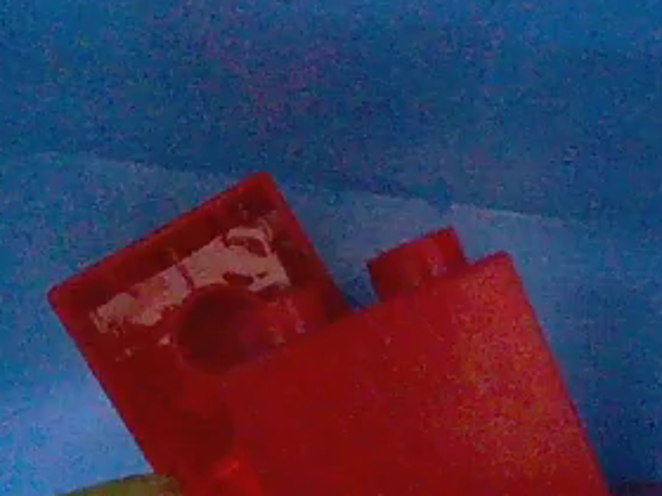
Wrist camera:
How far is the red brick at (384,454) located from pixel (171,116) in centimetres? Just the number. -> 5.2
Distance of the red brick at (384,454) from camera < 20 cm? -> yep
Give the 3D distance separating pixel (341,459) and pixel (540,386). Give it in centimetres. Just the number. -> 2.1
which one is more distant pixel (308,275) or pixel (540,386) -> pixel (308,275)
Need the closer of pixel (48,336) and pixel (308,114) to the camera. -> pixel (308,114)
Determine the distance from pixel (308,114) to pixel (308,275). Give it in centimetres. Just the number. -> 2.1
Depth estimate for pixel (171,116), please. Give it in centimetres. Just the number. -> 11.9
